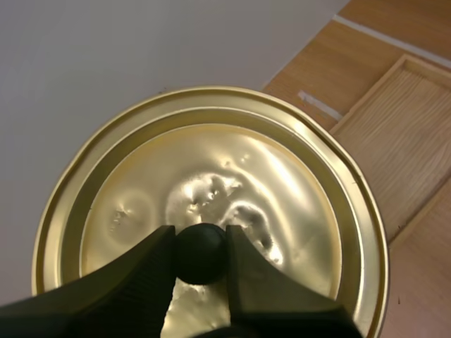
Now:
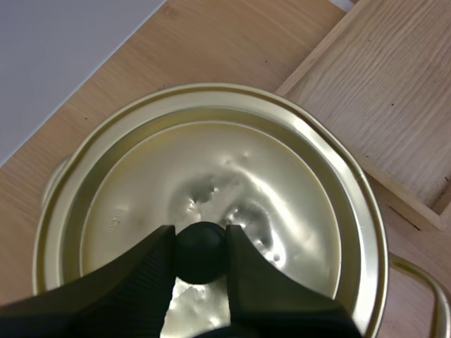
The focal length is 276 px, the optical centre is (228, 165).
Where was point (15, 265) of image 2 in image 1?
hidden
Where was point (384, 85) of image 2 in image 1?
[357, 156]
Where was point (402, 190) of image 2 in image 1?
hidden
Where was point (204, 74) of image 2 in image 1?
hidden
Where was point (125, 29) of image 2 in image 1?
hidden
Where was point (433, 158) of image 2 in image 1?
[389, 203]
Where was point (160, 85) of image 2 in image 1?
hidden
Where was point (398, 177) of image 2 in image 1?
hidden
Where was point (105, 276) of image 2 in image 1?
on the gripper
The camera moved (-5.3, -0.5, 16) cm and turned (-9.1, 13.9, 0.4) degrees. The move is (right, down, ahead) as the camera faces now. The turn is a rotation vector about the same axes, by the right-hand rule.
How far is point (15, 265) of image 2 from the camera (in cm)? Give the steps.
Same point in image 1: hidden, so can't triangulate
Depth by eye ~ 22.5 cm
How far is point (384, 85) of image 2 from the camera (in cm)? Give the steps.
Same point in image 1: (357, 156)
Lens distortion: small
Corrected for the turn = (357, 156) rotated by (9.1, -13.9, -0.4) degrees = (284, 113)
Parallax in x = 284 - 384 = -100 px
Pixels from centre = 284 - 228 = 56 px
Depth = (focal length * move right - pixels from centre * move ahead) / parallax = (276 * (-5.3) - 56 * 16) / (-100) = (-1462.8 - 896) / (-100) = -2358.8 / (-100) = 23.6 cm
